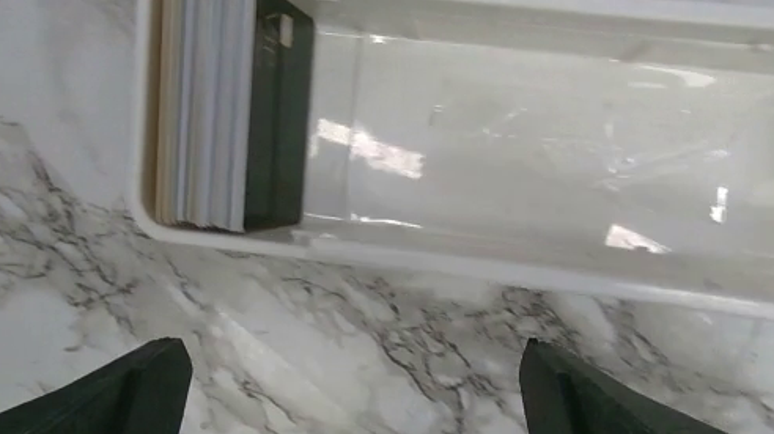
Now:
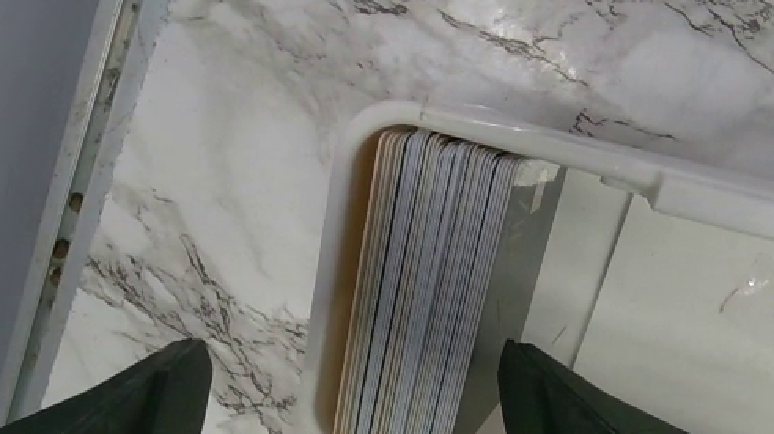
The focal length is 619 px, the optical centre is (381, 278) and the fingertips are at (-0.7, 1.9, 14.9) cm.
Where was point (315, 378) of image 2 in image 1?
[138, 171]
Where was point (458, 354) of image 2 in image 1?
[240, 138]
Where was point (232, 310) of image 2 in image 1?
[76, 211]
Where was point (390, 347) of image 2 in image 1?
[191, 138]
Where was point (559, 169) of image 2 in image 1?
[301, 11]
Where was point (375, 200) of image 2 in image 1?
[167, 34]
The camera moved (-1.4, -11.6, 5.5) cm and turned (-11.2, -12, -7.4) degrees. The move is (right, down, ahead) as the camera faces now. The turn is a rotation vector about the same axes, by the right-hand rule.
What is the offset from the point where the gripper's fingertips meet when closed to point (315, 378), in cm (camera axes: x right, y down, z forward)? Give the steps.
Match in image 1: (138, 171)
Lens distortion: small
With the camera's turn undone = (138, 171) rotated by (11.2, 12, 7.4) degrees = (292, 27)
Shift in y = 27 - 378 = -351 px
Pixels from centre = 27 - 278 = -251 px
Depth = (focal length · move down - pixels from centre · move ahead) / shift = (619 · (-11.6) - (-251) · 5.5) / (-351) = (-7180.4 - (-1380.5)) / (-351) = -5799.9 / (-351) = 16.5 cm
Right of the camera = (x - centre x) · depth / focal length = (315 - 381) · 16.5 / 619 = -1.8 cm
Down from the camera = (y - centre y) · depth / focal length = (378 - 278) · 16.5 / 619 = 2.7 cm
From the fingertips = (right, down, depth) - fingertips = (-1.8, 2.7, 16.5) - (-0.7, 1.9, 14.9) = (-1.1, 0.8, 1.6) cm
Between the fingers? maybe
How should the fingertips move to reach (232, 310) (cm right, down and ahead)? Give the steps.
Match in image 1: (76, 211)
Lens distortion: small
With the camera's turn undone = (76, 211) rotated by (11.2, 12, 7.4) degrees = (232, 64)
Shift in y = 64 - 310 = -246 px
Pixels from centre = 64 - 278 = -214 px
Depth = (focal length · move down - pixels from centre · move ahead) / shift = (619 · (-11.6) - (-214) · 5.5) / (-246) = (-7180.4 - (-1177)) / (-246) = -6003.4 / (-246) = 24.4 cm
Right of the camera = (x - centre x) · depth / focal length = (232 - 381) · 24.4 / 619 = -5.9 cm
Down from the camera = (y - centre y) · depth / focal length = (310 - 278) · 24.4 / 619 = 1.3 cm
From the fingertips = (right, down, depth) - fingertips = (-5.9, 1.3, 24.4) - (-0.7, 1.9, 14.9) = (-5.2, -0.6, 9.5) cm
Between the fingers? no
